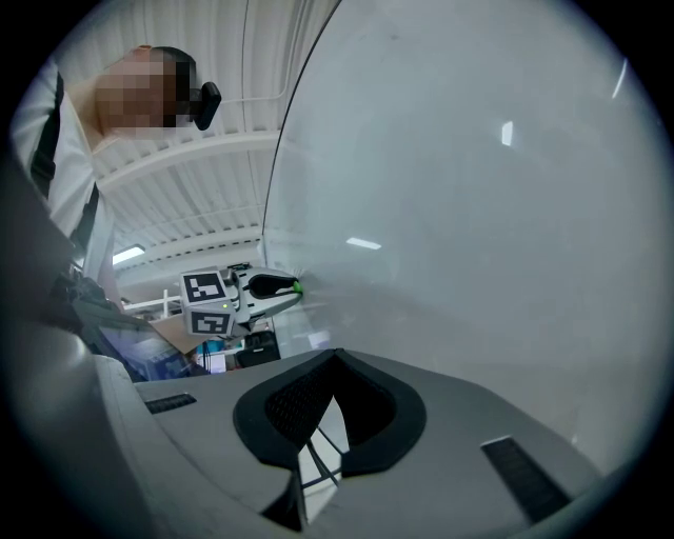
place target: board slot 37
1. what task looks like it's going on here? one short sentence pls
A gripper seems to be placing or removing a small green item on a large glossy white board.
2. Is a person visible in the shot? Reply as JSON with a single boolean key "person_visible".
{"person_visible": true}
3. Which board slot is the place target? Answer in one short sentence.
The place target is board slot 37.
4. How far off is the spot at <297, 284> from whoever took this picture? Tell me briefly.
The depth is 12.4 inches.
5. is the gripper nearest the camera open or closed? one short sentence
The near gripper looks closed, with its black fingertips meeting.
